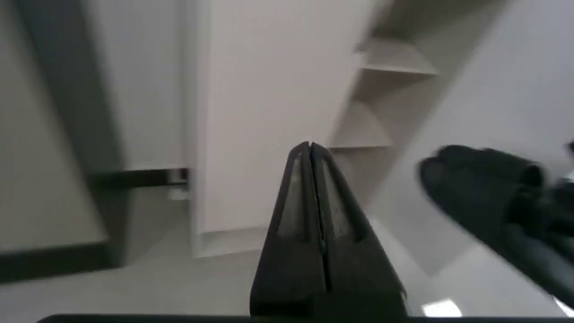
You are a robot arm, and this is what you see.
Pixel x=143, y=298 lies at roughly 77.6 centimeters from the camera.
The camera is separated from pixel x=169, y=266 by 85.1 centimeters.
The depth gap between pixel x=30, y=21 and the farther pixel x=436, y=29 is 30.9 centimeters.
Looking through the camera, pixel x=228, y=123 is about 56.5 centimeters away.
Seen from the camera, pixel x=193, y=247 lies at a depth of 90.3 centimeters.
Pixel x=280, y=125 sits 60.6 centimeters from the camera.
